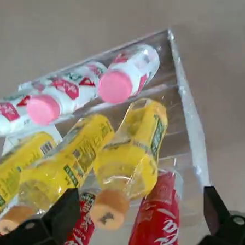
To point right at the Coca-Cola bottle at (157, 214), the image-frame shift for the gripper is down.
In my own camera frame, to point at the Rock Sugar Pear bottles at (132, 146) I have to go up.
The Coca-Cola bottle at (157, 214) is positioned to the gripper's right.
